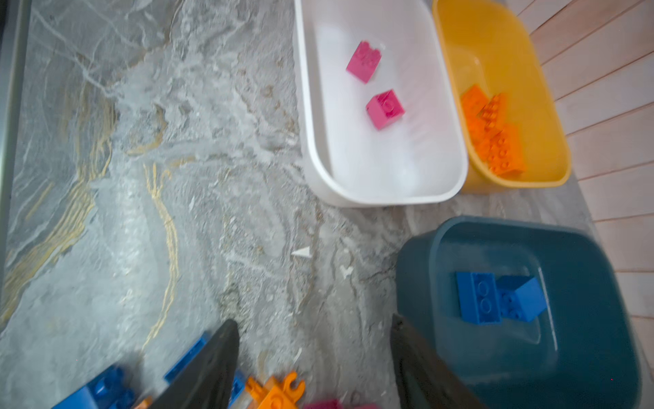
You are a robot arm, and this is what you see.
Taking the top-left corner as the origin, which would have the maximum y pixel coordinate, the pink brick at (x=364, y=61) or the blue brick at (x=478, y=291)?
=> the blue brick
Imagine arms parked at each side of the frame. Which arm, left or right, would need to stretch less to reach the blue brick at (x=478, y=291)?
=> right
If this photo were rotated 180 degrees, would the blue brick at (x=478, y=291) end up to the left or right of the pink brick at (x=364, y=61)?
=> left
